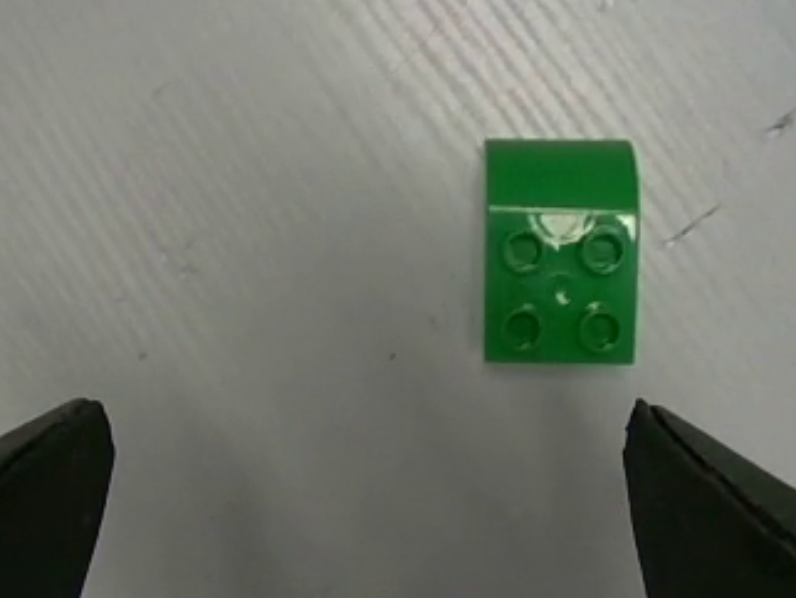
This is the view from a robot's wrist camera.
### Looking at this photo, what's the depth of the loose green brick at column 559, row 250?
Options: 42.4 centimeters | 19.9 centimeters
19.9 centimeters

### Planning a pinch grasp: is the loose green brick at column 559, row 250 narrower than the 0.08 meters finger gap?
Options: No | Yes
Yes

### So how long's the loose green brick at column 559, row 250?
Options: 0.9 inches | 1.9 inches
1.9 inches

